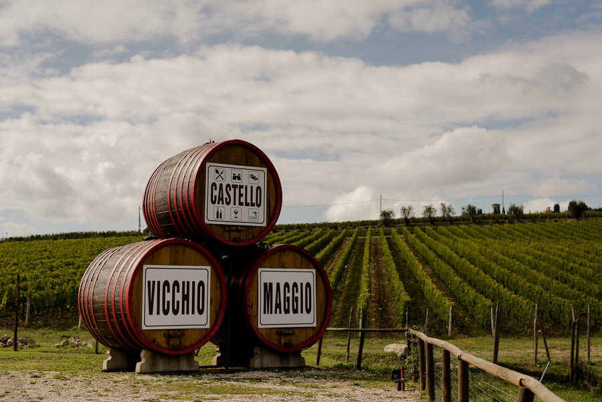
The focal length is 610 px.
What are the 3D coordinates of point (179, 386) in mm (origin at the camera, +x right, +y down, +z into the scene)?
(-1626, 2490, 8148)

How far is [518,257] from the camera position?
35.3m

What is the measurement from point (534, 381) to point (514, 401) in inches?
262

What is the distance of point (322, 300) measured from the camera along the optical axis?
11.4 metres

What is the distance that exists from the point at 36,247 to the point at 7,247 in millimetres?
3337

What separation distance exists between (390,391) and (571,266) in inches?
1072

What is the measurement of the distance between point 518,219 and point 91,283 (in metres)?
66.7

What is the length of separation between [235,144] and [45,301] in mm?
18719

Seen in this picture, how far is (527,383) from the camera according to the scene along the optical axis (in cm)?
357

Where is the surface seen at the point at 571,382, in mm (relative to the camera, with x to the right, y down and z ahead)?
(5889, 3945, 13242)

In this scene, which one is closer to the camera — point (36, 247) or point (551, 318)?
point (551, 318)

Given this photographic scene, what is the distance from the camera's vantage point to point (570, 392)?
40.9 ft

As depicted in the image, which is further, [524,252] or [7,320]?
[524,252]

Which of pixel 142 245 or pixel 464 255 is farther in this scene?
pixel 464 255

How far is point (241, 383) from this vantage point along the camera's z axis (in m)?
8.73

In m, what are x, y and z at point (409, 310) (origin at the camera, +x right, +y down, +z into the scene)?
(4.74, 4.78, 26.52)

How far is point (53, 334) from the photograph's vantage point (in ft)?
72.9

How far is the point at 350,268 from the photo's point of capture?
1501 inches

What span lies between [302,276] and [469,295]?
17.1 meters

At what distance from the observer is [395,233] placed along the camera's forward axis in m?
57.9

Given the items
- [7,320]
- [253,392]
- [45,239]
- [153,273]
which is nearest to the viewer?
[253,392]

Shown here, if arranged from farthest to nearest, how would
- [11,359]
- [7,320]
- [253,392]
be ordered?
[7,320] → [11,359] → [253,392]

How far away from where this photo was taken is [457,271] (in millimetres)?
33562
